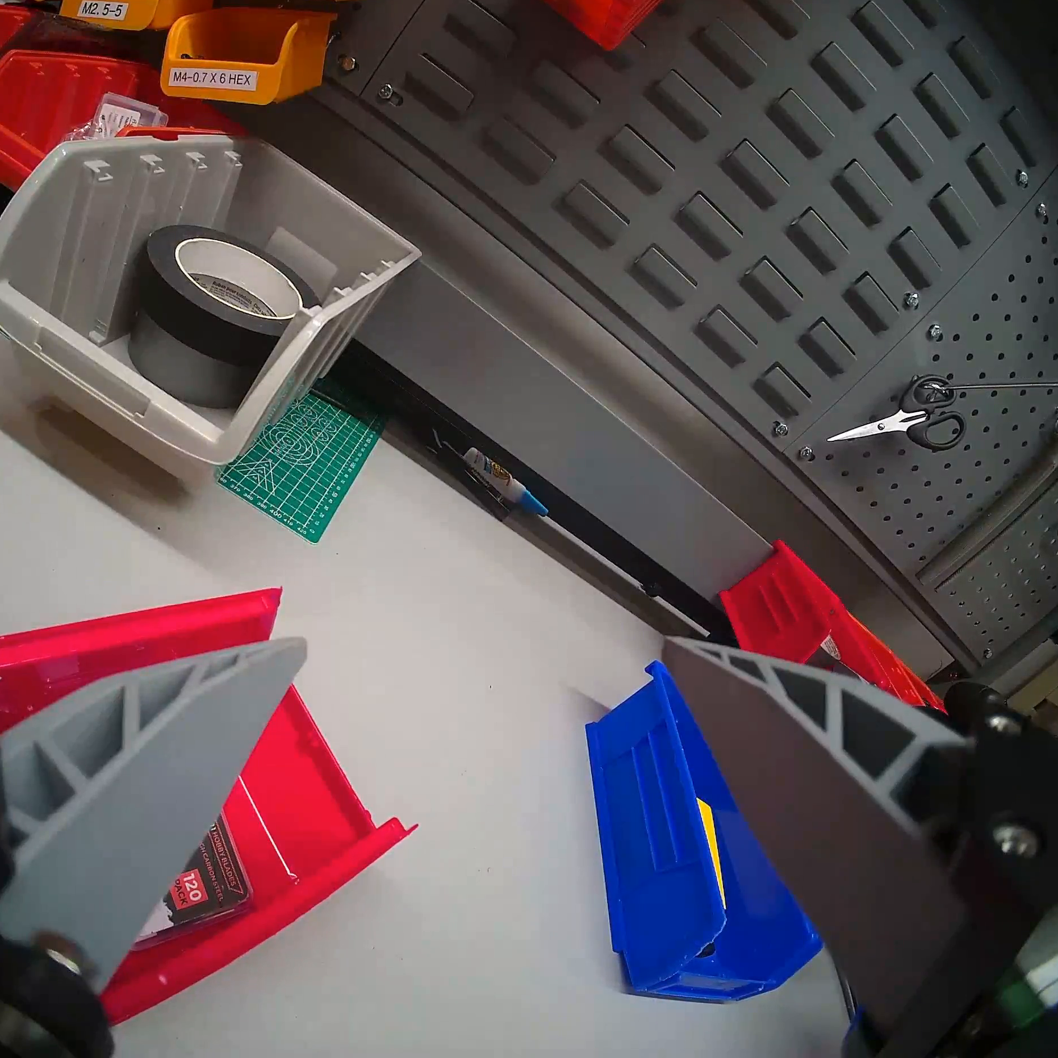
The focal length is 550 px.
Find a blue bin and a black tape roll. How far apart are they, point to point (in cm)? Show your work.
Blue bin: at (684, 946), depth ≈ 24.3 cm
Black tape roll: at (184, 277), depth ≈ 28.1 cm
Offset in the image plane ≈ 43.4 cm
Depth offset = 28.1 − 24.3 = 3.8 cm
Straight-line distance = √(offset in the image plane² + depth offset²) = √(43.4² + 3.8²) = 43.6 cm
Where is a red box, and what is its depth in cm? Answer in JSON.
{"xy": [300, 829], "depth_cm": 21.8}
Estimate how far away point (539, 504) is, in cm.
59.6
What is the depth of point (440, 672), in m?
0.350
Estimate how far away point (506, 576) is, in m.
0.482
